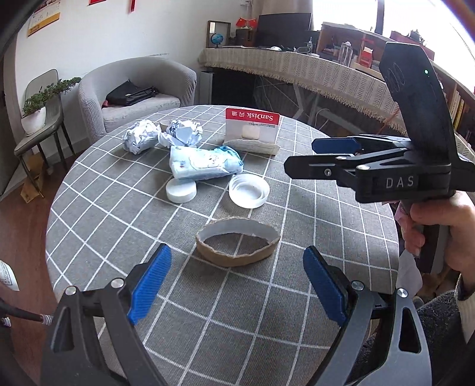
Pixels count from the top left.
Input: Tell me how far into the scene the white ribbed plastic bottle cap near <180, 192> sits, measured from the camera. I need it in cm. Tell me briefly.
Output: Estimated at 17 cm.
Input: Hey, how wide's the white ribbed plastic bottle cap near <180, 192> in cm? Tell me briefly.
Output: That'd be about 3 cm.
